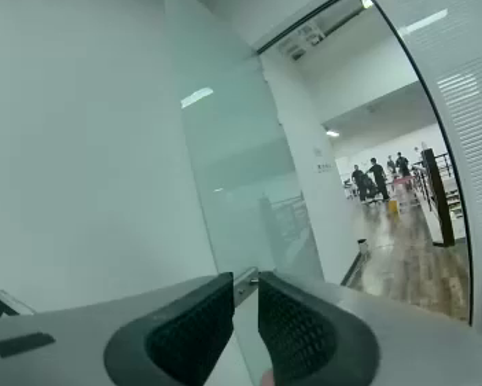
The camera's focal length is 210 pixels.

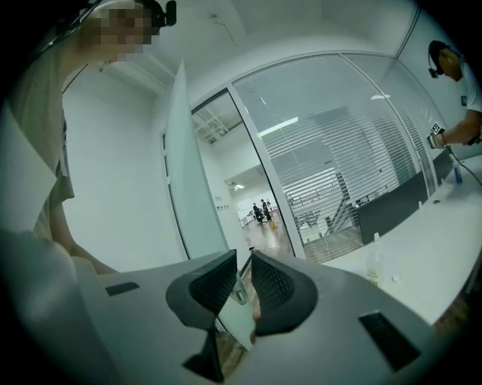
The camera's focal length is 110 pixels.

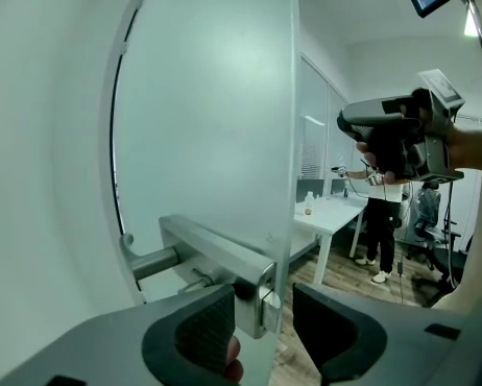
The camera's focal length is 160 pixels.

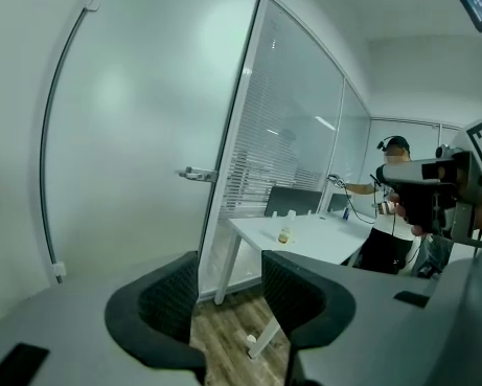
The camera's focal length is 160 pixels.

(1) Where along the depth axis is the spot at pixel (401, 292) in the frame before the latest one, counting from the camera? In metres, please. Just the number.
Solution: 0.89
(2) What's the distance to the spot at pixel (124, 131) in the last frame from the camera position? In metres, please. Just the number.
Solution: 0.55
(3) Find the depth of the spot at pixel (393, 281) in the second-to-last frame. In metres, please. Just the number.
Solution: 1.07
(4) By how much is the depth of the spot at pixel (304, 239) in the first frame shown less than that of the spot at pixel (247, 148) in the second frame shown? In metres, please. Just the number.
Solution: 1.48
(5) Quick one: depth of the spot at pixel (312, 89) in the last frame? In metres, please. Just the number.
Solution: 1.08
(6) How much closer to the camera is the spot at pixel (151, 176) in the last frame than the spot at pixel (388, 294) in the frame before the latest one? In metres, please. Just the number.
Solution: 0.25
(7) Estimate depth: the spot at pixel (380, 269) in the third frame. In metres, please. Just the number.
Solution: 1.19
